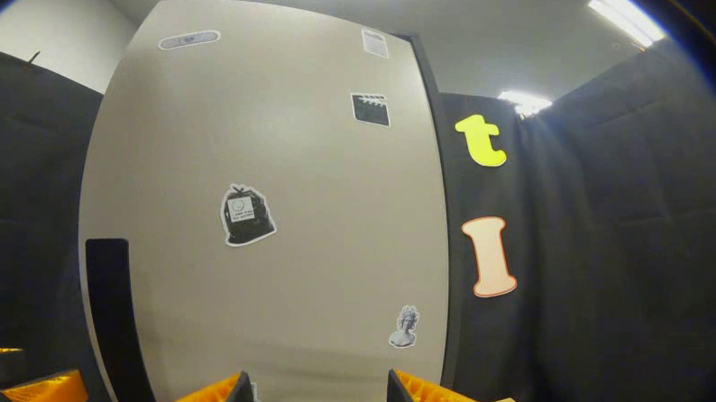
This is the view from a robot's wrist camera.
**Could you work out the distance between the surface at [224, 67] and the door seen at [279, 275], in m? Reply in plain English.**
Straight-line distance, the surface at [224, 67] to the door seen at [279, 275]: 0.22 m.

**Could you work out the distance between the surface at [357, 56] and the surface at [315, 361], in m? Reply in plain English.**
Straight-line distance, the surface at [357, 56] to the surface at [315, 361]: 0.37 m.

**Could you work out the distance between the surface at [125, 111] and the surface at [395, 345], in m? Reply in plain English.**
Straight-line distance, the surface at [125, 111] to the surface at [395, 345]: 0.34 m.

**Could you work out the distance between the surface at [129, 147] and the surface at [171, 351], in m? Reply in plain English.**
Straight-line distance, the surface at [129, 147] to the surface at [171, 351]: 0.18 m.

